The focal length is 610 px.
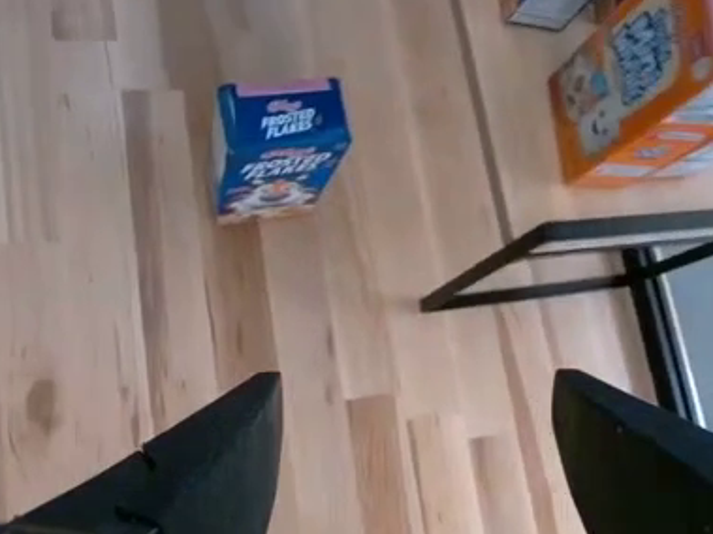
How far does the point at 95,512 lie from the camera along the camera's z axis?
0.196 feet

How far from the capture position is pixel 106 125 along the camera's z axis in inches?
17.59

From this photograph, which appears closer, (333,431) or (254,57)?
(333,431)

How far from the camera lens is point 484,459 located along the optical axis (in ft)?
1.50

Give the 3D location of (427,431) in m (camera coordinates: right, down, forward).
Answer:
(0.054, 0.123, 0.452)

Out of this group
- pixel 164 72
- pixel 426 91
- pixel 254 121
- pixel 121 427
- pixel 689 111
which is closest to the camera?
pixel 689 111

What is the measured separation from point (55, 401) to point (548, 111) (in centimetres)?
35.9

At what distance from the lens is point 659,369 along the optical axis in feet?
1.69

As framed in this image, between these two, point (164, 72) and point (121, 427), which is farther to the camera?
point (164, 72)

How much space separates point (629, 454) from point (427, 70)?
0.50 m

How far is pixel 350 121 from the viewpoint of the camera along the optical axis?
0.51 metres

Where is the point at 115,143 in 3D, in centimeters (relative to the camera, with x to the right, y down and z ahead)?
(-17.3, -8.8, 44.5)

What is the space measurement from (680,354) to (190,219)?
0.42 meters

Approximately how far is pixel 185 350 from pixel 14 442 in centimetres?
11.7

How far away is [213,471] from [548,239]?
0.27 meters

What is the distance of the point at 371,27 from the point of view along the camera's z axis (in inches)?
21.09

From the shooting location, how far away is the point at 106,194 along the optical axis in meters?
0.43

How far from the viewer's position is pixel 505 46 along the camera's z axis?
37.8 cm

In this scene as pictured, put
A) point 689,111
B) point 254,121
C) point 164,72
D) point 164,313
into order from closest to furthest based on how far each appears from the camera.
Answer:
point 689,111 < point 254,121 < point 164,313 < point 164,72

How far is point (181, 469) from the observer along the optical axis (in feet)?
0.23

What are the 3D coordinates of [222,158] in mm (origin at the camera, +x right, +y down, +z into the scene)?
(-77, -63, 359)

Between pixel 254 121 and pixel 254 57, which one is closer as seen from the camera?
pixel 254 121
